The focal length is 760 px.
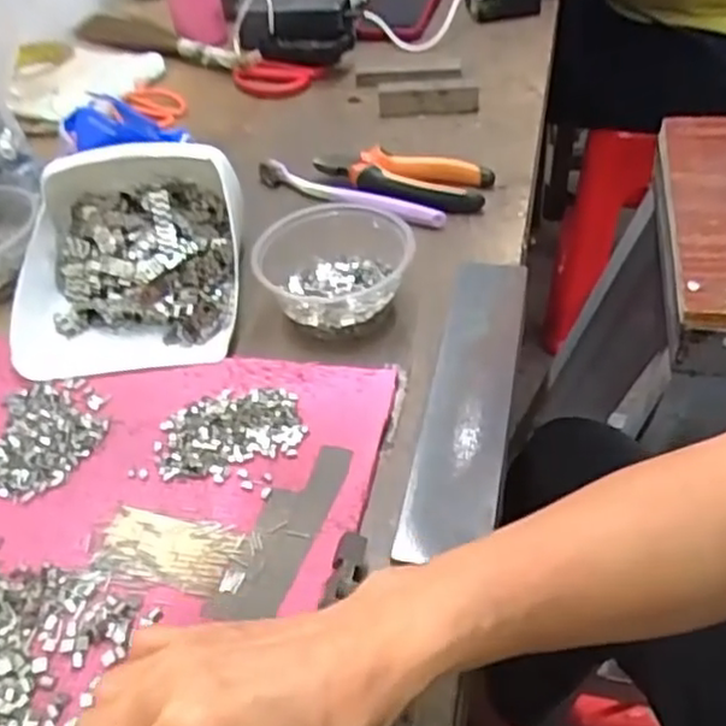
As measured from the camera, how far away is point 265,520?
1.324ft

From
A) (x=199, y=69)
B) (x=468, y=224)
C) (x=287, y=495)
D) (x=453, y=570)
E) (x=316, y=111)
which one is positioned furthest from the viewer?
(x=199, y=69)

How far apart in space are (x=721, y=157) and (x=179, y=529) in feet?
1.925

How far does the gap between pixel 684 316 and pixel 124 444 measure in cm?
40.4

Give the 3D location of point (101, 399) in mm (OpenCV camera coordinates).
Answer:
(-166, 23, 479)

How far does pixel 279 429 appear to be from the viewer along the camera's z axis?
1.452ft

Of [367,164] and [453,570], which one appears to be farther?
[367,164]

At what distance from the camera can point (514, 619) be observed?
0.296m

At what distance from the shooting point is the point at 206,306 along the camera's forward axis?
1.682 ft

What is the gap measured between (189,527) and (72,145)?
41.2 centimetres

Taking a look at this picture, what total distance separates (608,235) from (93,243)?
3.418 ft

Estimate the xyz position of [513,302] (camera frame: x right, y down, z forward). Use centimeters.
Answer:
(10.3, -4.1, 52.0)

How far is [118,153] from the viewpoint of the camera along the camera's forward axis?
0.539 meters

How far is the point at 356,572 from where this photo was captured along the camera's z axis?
0.373 m

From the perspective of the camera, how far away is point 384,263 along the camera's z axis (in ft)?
1.755

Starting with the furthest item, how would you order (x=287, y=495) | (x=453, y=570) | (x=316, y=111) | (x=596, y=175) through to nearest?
1. (x=596, y=175)
2. (x=316, y=111)
3. (x=287, y=495)
4. (x=453, y=570)

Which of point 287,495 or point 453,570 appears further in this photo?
point 287,495

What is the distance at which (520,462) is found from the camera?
646 mm

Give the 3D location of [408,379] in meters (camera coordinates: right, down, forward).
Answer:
(0.029, 0.011, 0.482)

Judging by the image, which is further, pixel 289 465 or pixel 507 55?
pixel 507 55

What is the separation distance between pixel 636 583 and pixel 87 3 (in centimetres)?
118.3

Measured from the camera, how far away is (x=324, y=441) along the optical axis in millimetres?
437

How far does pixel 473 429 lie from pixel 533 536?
123mm
